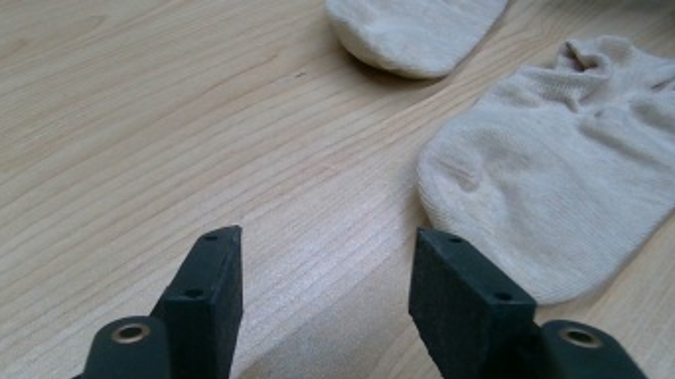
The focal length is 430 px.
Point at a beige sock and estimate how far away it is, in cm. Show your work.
Position in the image: (561, 168)
Edges: (498, 84), (654, 226)
Size in the image = sqrt((654 - 498)^2 + (226 - 84)^2) = 211 px
Actual size ≈ 8.4 cm
Depth = focal length * actual size / size in the image = 430 * 8.4 / 211 = 17.1 cm
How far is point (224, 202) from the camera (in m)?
0.156
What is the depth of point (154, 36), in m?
0.226
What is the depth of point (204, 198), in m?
0.157
